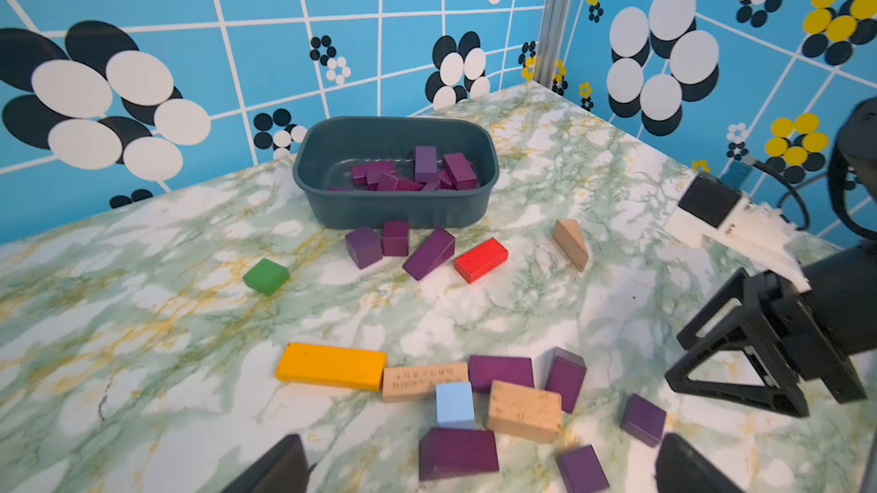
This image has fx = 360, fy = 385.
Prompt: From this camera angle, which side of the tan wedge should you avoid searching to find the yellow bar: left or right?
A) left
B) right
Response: B

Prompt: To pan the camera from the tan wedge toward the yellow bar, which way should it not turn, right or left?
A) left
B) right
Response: B

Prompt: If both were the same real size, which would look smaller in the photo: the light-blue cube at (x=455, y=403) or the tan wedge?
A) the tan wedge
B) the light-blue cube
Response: A

